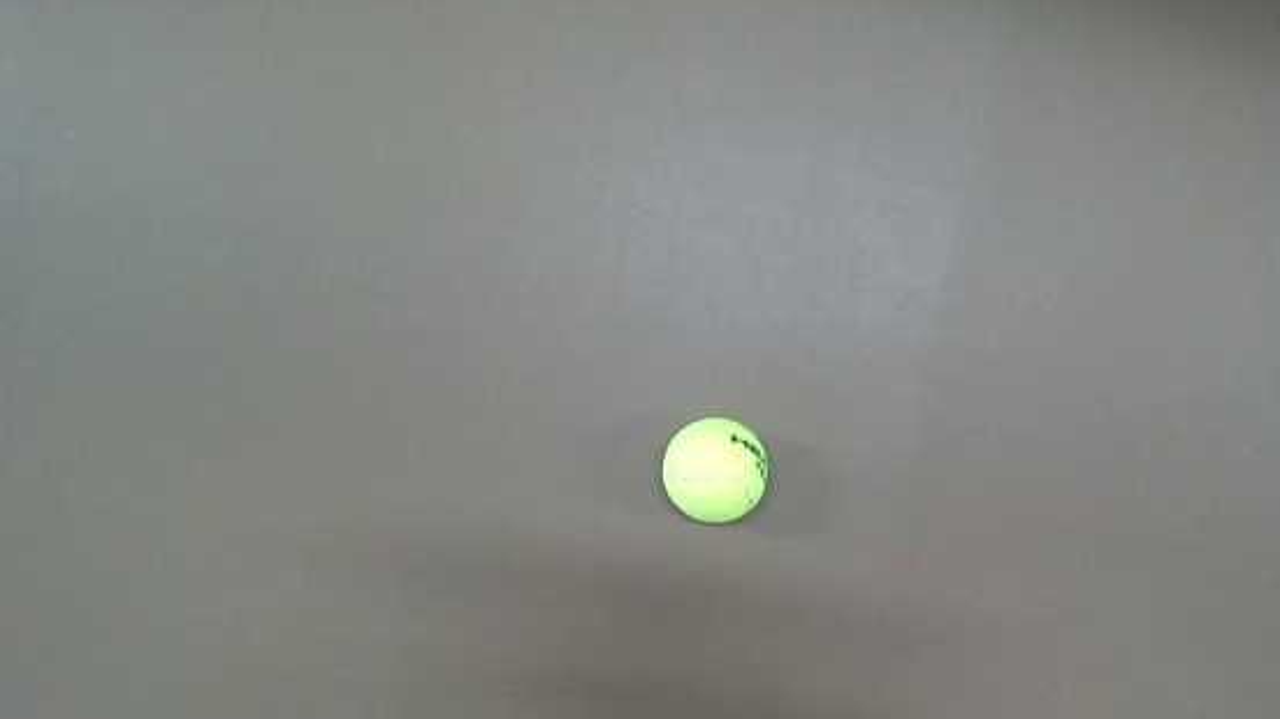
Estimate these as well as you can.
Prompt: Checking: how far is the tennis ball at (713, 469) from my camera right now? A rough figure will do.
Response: Approx. 54 cm.

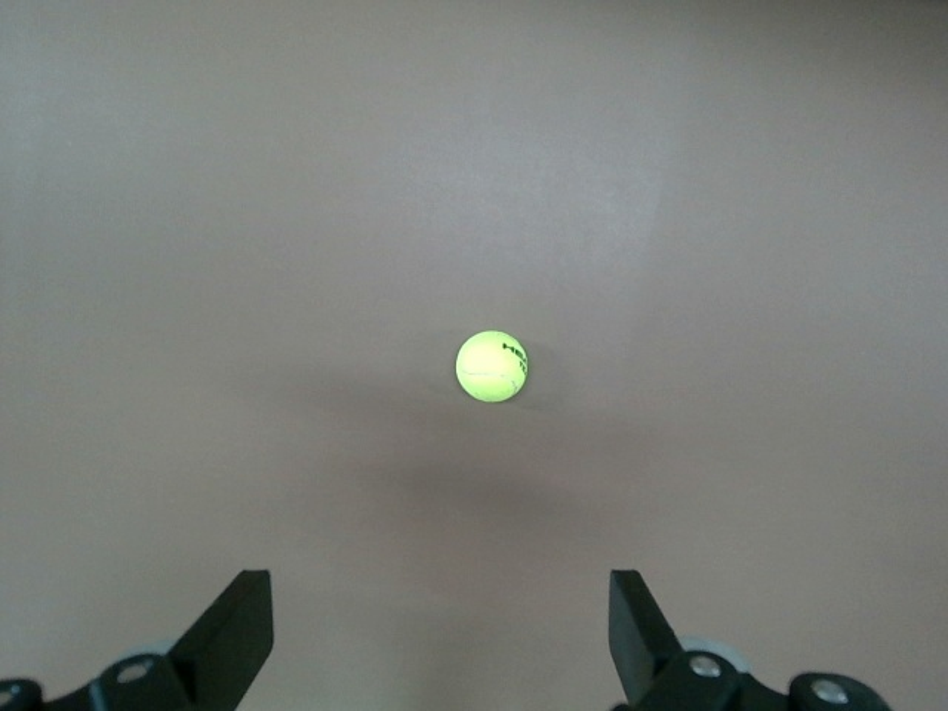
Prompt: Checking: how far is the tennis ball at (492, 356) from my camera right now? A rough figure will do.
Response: Approx. 51 cm.

